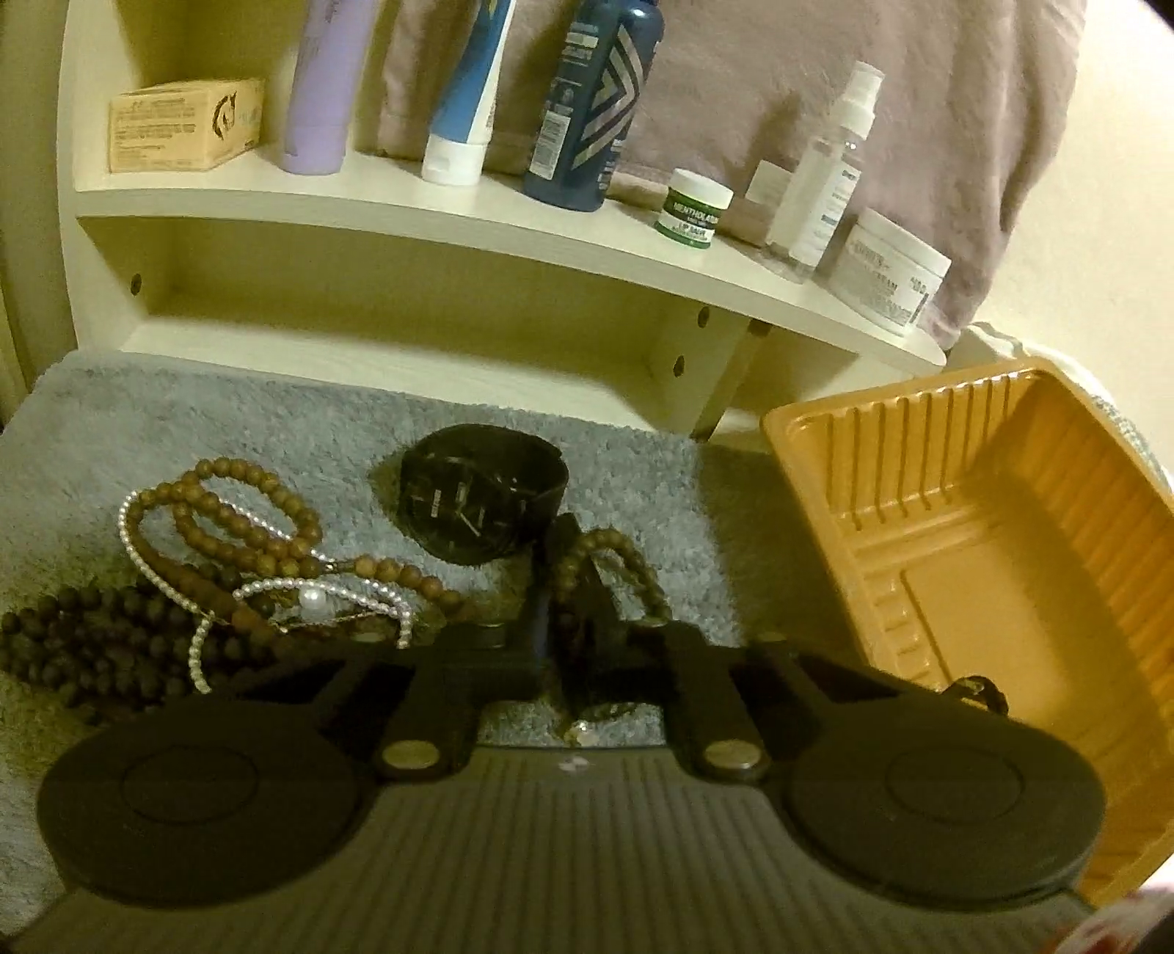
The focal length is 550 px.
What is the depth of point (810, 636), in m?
0.214
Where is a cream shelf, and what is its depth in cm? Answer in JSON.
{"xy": [455, 213], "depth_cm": 19.2}
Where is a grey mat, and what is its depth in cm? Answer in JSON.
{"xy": [183, 419], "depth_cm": 19.6}
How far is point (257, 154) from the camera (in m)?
0.205
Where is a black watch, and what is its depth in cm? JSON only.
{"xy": [480, 500], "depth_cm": 18.5}
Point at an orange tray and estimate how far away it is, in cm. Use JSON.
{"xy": [976, 544], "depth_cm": 24.5}
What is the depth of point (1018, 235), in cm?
33.6
